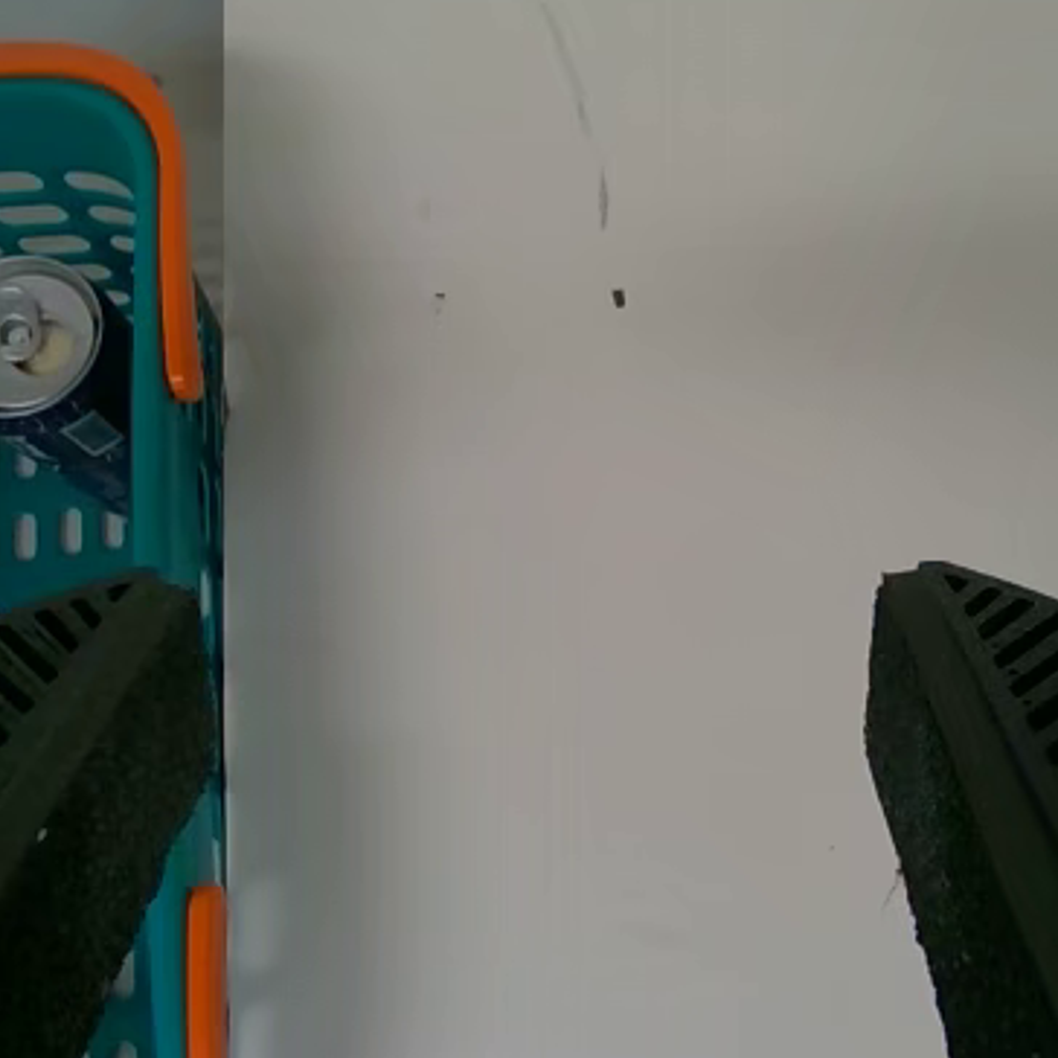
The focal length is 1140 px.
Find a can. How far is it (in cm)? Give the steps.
Location: (24, 341)
Opposite edges: (9, 444), (106, 299)
Size in pixels = sqrt((106 - 9)^2 + (444 - 299)^2) = 174 px
Physical size ≈ 5.6 cm
Distance from the camera = focal length * physical size / size in pixels = 1140 * 5.6 / 174 = 36.7 cm
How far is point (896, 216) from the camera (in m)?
0.378
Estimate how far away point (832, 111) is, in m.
0.389
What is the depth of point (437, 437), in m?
0.356
